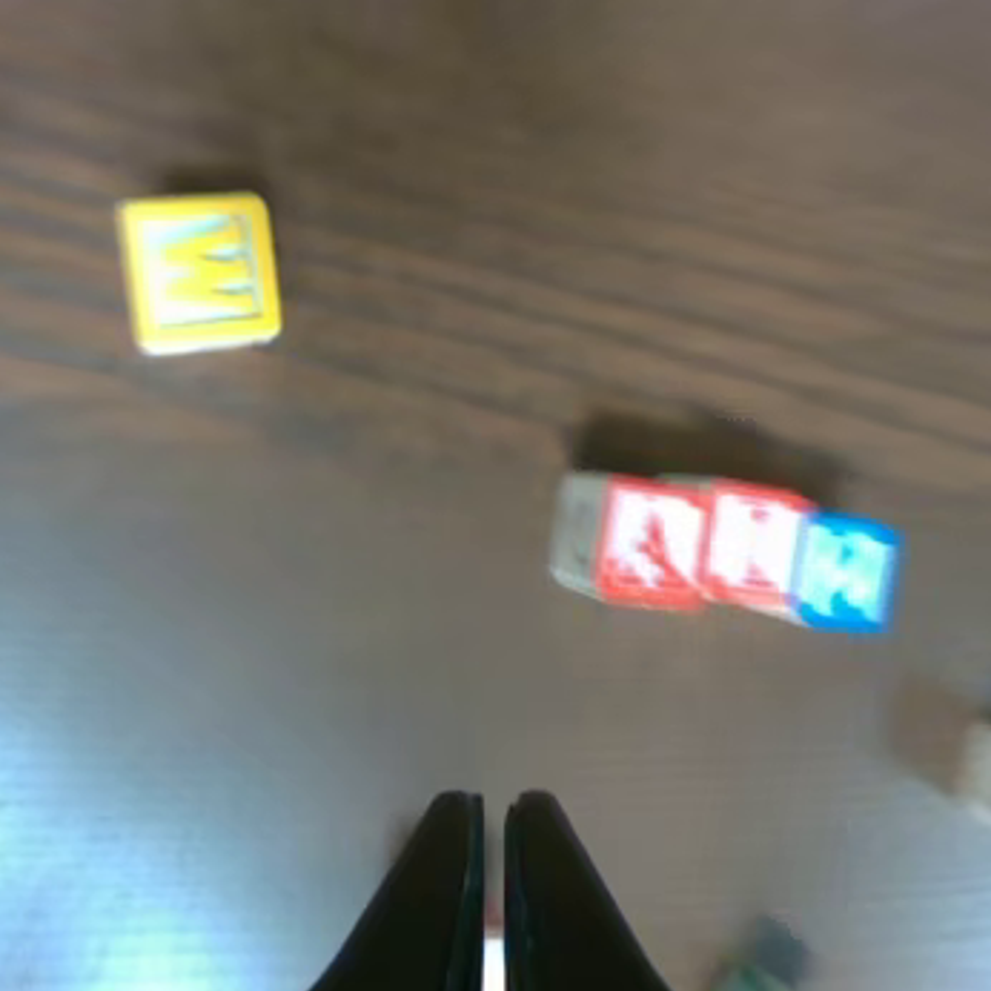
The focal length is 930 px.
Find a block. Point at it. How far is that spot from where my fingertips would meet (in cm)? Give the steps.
Where the fingertips would meet: pixel (479, 838), depth ~ 9.5 cm
Block: pixel (190, 236), depth ~ 19.8 cm
Ahead = object depth - fingertip depth = 19.8 - 9.5 = 10.3 cm
Right of the fingertips ~ -6.3 cm
Down from the fingertips ~ -9.2 cm
Total distance = sqrt(ahead**2 + right**2 + down**2) = sqrt(10.3**2 + (-6.3)**2 + (-9.2)**2) = 15.2 cm
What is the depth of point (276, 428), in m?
0.237
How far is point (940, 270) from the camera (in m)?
0.301
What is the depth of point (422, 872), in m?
0.073
